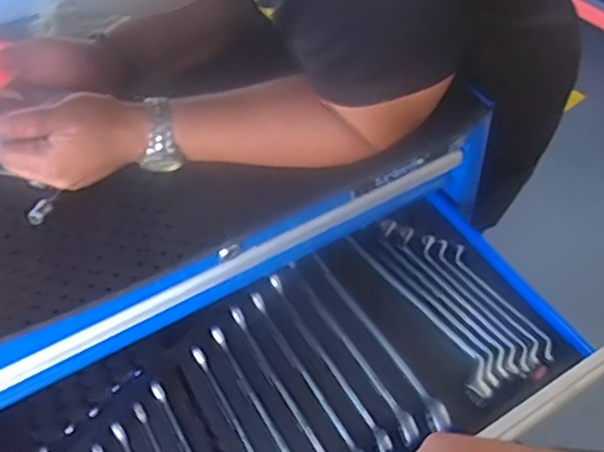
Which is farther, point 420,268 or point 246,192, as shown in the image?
point 420,268

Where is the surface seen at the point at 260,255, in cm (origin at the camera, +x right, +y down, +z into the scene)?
(-4.2, 3.0, 68.9)

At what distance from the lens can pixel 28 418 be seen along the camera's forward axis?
0.725m

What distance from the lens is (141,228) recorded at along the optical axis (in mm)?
650

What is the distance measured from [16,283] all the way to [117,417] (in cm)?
18.3

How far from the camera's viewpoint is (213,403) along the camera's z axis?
705mm

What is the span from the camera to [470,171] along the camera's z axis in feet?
2.630

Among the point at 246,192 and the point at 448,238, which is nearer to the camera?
the point at 246,192

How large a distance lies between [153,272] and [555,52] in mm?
624

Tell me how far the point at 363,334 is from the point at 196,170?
26.1cm

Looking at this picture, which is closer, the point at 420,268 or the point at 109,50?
the point at 109,50

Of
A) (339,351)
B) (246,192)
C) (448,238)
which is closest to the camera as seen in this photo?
(246,192)

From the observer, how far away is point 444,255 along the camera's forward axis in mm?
806

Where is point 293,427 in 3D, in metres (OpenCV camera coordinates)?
(-0.007, 0.207, 0.682)

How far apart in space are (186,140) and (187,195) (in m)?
0.064

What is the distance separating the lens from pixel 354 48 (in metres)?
0.748

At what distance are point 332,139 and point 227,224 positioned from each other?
0.431ft

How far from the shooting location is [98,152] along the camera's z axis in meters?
0.611

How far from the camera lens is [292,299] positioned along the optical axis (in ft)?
2.545

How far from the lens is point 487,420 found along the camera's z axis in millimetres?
682

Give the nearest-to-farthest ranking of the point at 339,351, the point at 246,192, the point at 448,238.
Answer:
the point at 246,192 → the point at 339,351 → the point at 448,238

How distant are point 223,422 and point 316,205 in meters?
0.244

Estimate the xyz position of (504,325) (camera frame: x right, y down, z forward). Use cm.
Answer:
(23.8, 11.8, 75.0)
